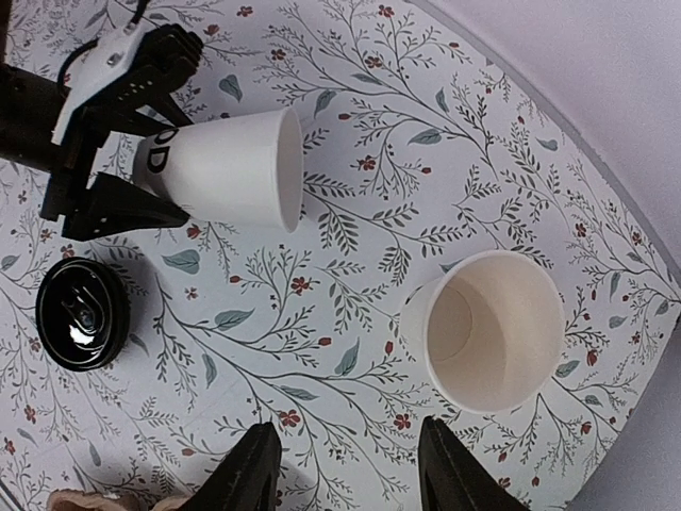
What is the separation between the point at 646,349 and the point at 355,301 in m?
0.338

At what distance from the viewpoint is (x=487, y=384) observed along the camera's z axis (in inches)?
7.21

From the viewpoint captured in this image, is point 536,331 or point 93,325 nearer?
point 536,331

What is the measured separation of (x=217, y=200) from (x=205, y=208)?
0.50 inches

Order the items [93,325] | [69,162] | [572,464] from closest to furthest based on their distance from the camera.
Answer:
[69,162], [93,325], [572,464]

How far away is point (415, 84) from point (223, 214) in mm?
213

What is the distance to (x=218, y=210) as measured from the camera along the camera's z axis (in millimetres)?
223

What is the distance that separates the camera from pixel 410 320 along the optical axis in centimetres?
26.6

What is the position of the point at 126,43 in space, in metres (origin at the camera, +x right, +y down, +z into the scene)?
(-0.105, -0.101, 0.134)

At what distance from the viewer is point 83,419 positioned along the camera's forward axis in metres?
0.244

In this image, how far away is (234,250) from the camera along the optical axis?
277 millimetres

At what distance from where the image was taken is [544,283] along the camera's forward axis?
0.180 m

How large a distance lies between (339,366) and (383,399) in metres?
0.045

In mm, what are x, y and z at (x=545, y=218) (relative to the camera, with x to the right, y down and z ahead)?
(190, -32, 303)

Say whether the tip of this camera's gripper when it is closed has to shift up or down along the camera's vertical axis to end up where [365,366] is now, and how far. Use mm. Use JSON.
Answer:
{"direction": "down", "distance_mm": 36}

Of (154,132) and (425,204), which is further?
(425,204)

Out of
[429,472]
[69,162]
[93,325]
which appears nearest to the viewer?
[429,472]

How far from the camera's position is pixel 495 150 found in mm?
307

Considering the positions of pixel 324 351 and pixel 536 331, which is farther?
pixel 324 351

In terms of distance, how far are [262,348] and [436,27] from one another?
355mm

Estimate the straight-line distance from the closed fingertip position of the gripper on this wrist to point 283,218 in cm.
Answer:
15.2

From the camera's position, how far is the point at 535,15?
0.264 metres

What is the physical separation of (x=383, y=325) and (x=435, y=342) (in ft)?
0.144

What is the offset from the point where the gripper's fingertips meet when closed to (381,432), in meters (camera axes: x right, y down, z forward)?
(0.030, 0.092, 0.173)

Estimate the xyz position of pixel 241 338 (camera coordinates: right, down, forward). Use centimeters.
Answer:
(-7.8, 6.6, 26.8)

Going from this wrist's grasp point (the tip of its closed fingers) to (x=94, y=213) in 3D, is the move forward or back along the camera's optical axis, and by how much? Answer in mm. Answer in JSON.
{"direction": "forward", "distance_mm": 79}

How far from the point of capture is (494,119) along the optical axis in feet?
1.024
